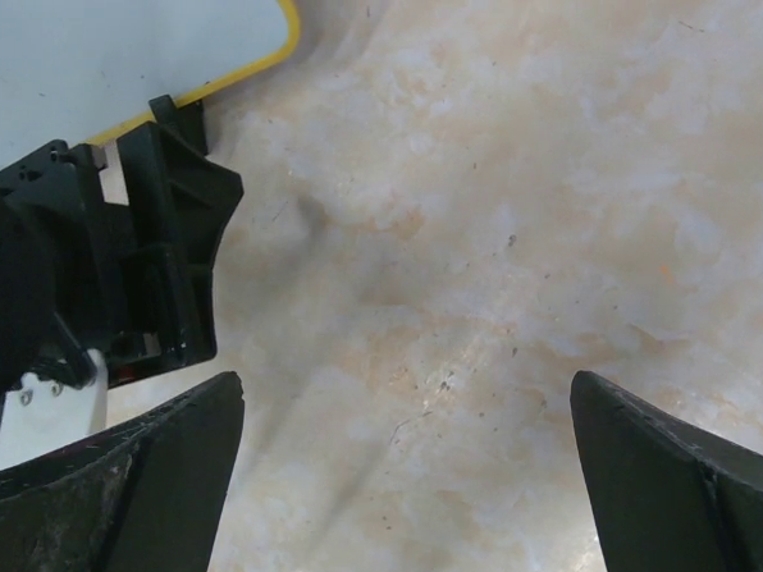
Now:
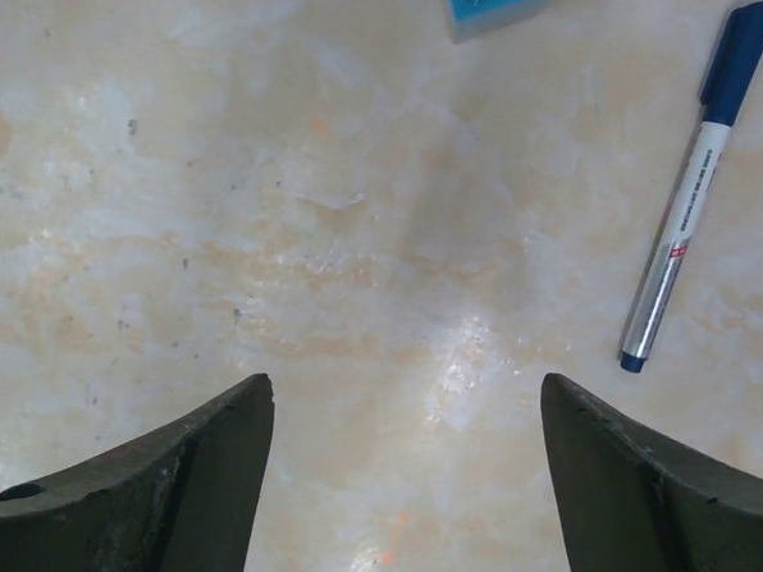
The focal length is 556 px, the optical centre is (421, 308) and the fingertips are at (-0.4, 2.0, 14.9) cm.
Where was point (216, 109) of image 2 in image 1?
[582, 241]
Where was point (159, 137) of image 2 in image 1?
[529, 252]
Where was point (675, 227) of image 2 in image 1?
out of view
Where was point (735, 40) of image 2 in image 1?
out of view
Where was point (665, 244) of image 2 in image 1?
out of view
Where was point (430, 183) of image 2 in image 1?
[754, 339]
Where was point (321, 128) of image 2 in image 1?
[666, 274]
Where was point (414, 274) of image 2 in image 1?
[716, 414]
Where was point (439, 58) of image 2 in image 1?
out of view
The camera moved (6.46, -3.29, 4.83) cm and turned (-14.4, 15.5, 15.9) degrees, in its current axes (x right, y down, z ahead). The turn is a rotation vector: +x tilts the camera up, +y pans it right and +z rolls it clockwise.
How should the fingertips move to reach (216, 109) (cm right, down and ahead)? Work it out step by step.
Match in image 1: (582, 241)
Lens distortion: small
Without the rotation = (582, 241) rotated by (14.4, -15.5, -15.9) degrees = (389, 75)
Disparity in x = 389 - 216 = 173 px
Pixels from centre = 389 - 421 = -32 px
Depth = (focal length * move right - pixels from centre * move ahead) / disparity = (556 * 6.46 - (-32) * 4.83) / 173 = (3591.76 - (-154.56)) / 173 = 3746.32 / 173 = 21.7 cm
Right of the camera = (x - centre x) * depth / focal length = (216 - 421) * 21.7 / 556 = -8.0 cm
Down from the camera = (y - centre y) * depth / focal length = (109 - 308) * 21.7 / 556 = -7.8 cm
From the fingertips = (right, down, depth) - fingertips = (-8.0, -7.8, 21.7) - (-0.4, 2.0, 14.9) = (-7.6, -9.8, 6.8) cm
Between the fingers? no
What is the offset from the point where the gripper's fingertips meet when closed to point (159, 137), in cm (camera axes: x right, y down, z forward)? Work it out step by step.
Match in image 1: (529, 252)
Lens distortion: small
Without the rotation = (529, 252) rotated by (14.4, -15.5, -15.9) degrees = (340, 98)
Disparity in x = 340 - 159 = 181 px
Pixels from centre = 340 - 421 = -81 px
Depth = (focal length * move right - pixels from centre * move ahead) / disparity = (556 * 6.46 - (-81) * 4.83) / 181 = (3591.76 - (-391.23)) / 181 = 3982.99 / 181 = 22.0 cm
Right of the camera = (x - centre x) * depth / focal length = (159 - 421) * 22.0 / 556 = -10.4 cm
Down from the camera = (y - centre y) * depth / focal length = (137 - 308) * 22.0 / 556 = -6.8 cm
From the fingertips = (right, down, depth) - fingertips = (-10.4, -6.8, 22.0) - (-0.4, 2.0, 14.9) = (-10.0, -8.8, 7.1) cm
Between the fingers? no
